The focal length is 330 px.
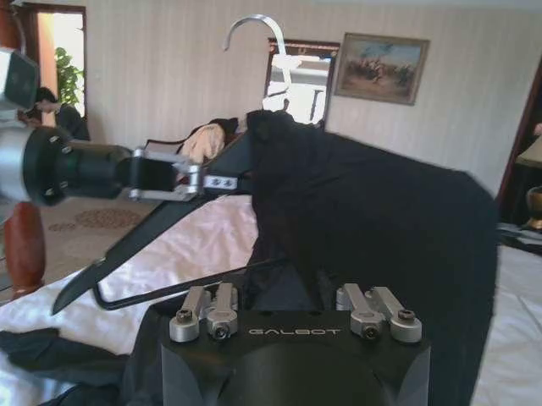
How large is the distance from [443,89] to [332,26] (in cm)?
128.1

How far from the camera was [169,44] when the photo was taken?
12.690 feet

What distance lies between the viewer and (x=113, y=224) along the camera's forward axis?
9.754 ft

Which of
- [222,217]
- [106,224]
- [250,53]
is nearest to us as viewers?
[222,217]

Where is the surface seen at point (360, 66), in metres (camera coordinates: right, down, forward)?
(0.955, -1.432, 3.384)

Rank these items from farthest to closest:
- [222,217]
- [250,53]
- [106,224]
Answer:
[250,53] → [106,224] → [222,217]

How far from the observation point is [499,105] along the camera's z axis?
10.353 feet

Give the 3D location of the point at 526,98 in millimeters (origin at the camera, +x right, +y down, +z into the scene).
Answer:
(2436, -1010, 3088)

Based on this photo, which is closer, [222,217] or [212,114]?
[222,217]

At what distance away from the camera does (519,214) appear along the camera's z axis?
3.147 metres

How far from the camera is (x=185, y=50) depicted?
12.594 feet

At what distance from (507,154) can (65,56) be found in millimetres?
5423

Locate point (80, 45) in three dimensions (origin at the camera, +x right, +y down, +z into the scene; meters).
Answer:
(-2.416, -2.076, 4.237)

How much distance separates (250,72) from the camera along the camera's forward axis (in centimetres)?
369.6

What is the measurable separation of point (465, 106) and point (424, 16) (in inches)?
37.75

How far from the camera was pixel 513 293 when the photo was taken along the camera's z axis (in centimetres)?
102.1

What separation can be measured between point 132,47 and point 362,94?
2790 mm

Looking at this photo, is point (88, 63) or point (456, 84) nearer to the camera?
point (456, 84)

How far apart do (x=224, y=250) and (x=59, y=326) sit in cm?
56.7

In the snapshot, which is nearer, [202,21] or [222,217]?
[222,217]

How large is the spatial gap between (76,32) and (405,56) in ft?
13.142

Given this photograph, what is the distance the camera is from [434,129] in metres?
3.349

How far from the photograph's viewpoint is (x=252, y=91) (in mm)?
3735
